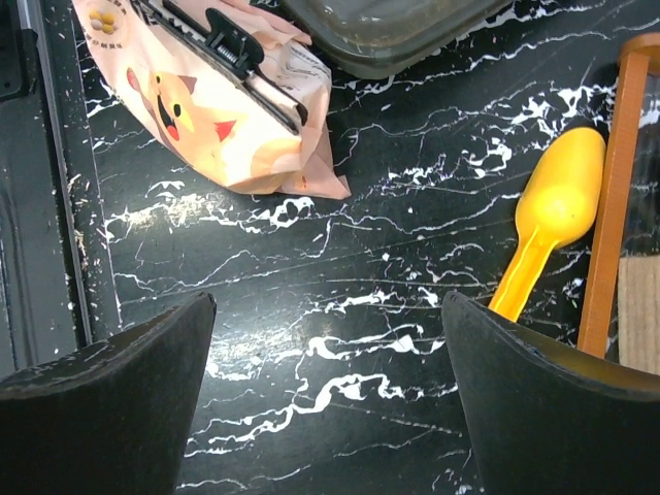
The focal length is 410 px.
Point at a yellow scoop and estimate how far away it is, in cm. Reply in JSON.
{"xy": [558, 205], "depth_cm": 33.1}
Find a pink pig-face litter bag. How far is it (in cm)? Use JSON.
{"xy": [228, 129], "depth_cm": 27.0}
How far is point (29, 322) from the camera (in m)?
0.38
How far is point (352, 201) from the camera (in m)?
0.38
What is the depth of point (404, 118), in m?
0.38
